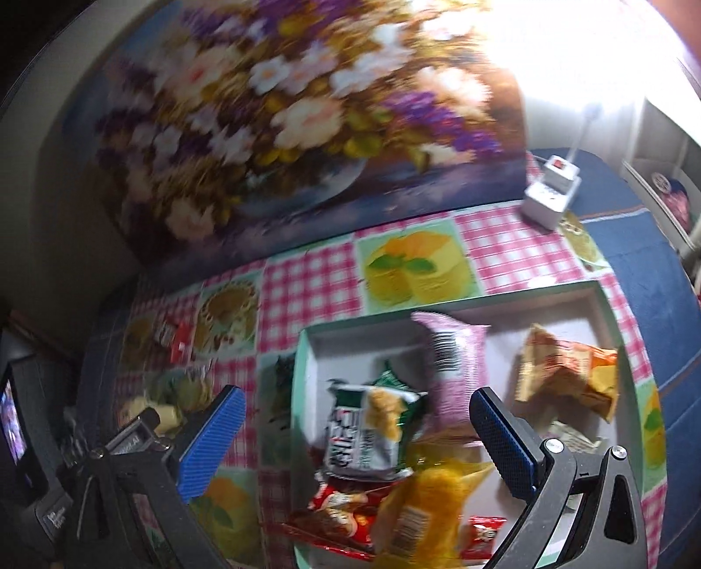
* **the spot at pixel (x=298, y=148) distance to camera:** 9.7 inches
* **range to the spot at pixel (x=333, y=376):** 9.5 inches
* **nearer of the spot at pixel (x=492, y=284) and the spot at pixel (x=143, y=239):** The spot at pixel (x=492, y=284)
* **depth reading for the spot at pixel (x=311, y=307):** 11.3 inches
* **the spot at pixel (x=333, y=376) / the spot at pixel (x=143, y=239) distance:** 14.1 inches
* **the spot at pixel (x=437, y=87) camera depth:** 7.6 inches
